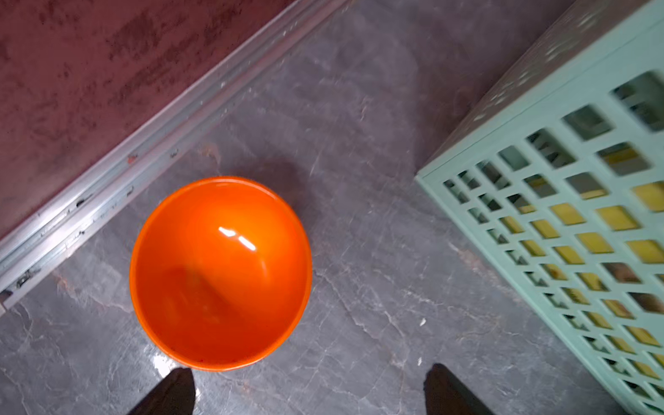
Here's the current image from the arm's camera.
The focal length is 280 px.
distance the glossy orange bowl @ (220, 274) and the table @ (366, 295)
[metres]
0.119

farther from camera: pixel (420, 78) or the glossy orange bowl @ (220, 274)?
pixel (420, 78)

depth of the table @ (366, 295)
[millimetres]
238

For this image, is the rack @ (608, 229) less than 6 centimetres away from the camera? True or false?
false

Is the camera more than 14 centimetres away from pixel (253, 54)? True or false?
true

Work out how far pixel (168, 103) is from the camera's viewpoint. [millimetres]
289

